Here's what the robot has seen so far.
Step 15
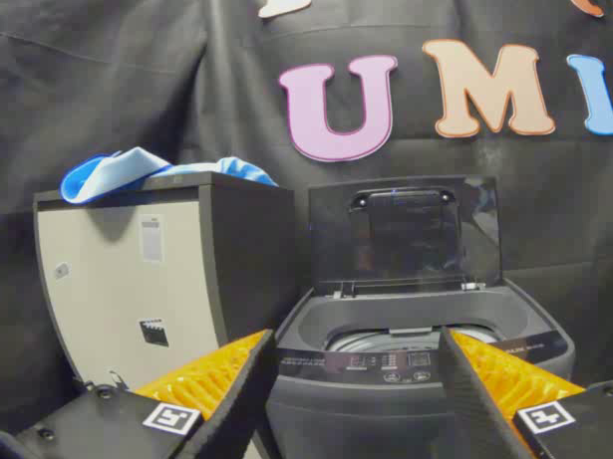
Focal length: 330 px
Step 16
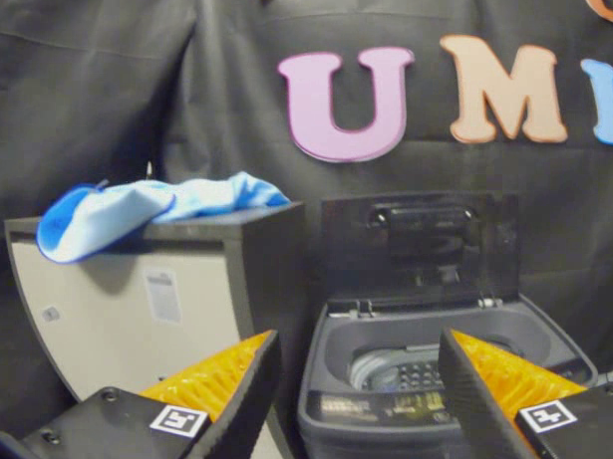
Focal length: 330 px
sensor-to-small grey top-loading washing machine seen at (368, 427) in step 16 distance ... 0.278 metres
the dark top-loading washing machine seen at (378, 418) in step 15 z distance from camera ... 0.292 metres
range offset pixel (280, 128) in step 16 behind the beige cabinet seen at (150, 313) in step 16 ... 0.453 metres
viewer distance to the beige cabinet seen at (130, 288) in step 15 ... 0.350 metres
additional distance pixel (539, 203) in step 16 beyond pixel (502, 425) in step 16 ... 0.567 metres
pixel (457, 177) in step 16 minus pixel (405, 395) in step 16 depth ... 0.337 metres
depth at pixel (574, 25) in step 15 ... 0.532 metres
